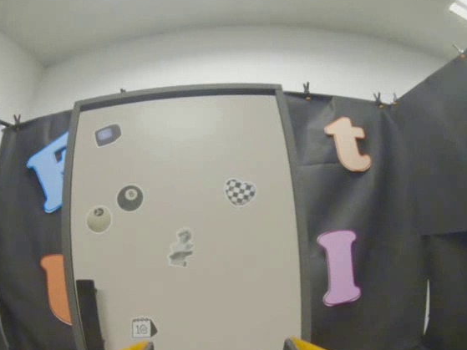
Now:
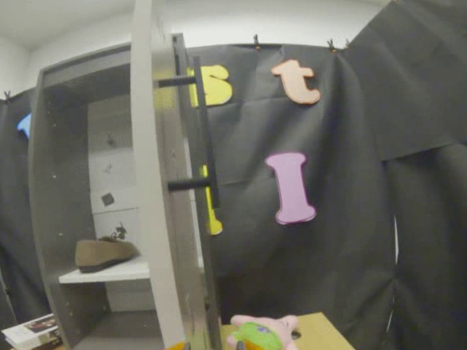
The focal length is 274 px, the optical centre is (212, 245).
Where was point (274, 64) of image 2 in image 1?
[326, 122]
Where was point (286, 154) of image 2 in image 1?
[338, 233]
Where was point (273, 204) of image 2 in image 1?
[321, 285]
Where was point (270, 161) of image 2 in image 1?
[322, 240]
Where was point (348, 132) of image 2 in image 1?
[394, 203]
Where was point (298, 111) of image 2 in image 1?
[349, 180]
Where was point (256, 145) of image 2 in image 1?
[307, 219]
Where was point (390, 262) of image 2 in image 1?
[418, 332]
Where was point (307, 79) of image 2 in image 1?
[358, 142]
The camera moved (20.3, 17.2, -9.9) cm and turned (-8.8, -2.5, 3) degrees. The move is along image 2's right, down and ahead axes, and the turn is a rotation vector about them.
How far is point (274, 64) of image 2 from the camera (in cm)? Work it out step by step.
Same point in image 1: (326, 122)
Lens distortion: too large to triangulate
Estimated depth ≈ 96.3 cm
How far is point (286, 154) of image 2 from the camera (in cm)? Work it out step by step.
Same point in image 1: (338, 233)
Lens distortion: too large to triangulate
Estimated depth ≈ 98.7 cm
